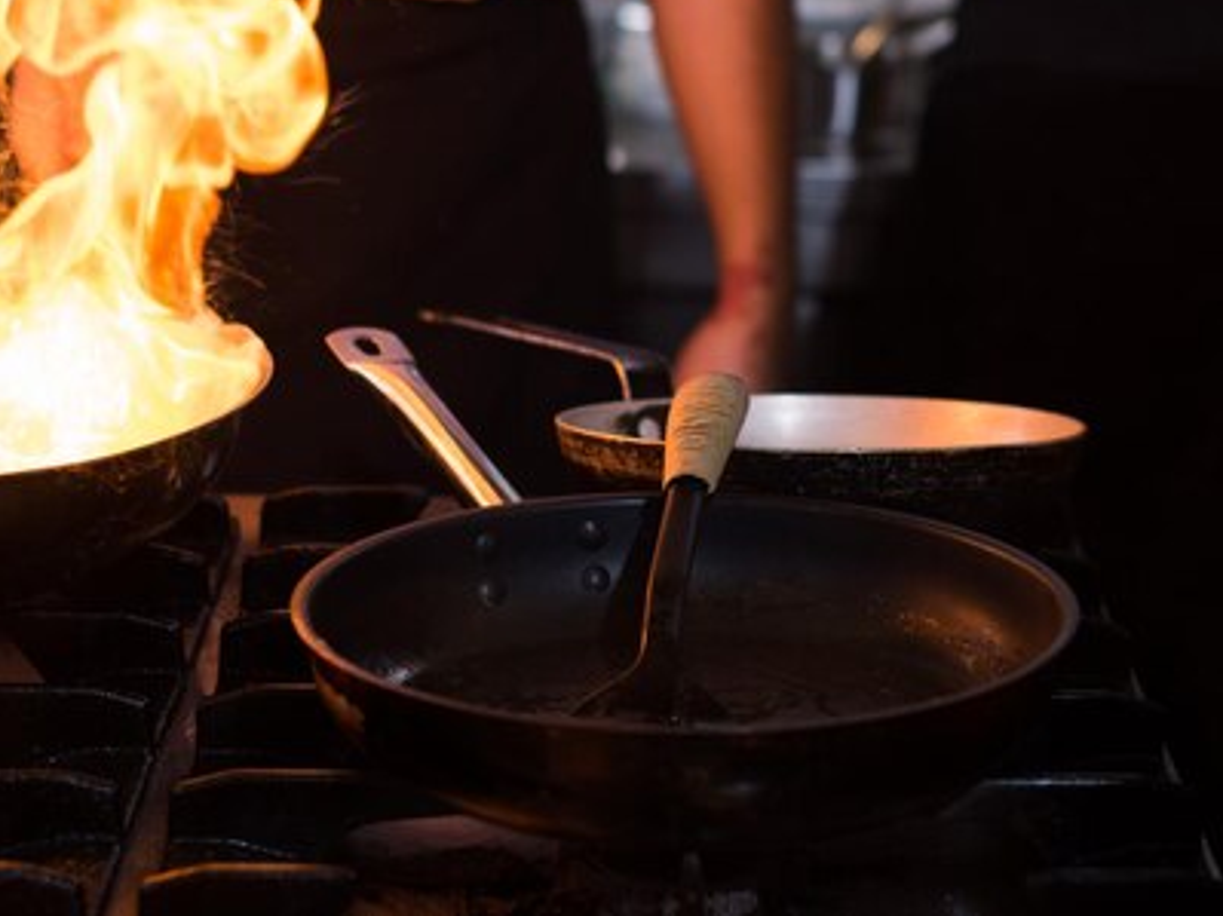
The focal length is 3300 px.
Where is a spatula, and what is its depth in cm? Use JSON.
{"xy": [672, 559], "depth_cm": 130.8}
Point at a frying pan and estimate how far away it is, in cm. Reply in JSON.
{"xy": [764, 635], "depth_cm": 136.4}
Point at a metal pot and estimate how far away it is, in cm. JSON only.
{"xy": [832, 68], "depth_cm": 267.8}
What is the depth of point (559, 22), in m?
2.197
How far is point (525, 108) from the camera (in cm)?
216.1
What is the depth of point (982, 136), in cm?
227.3
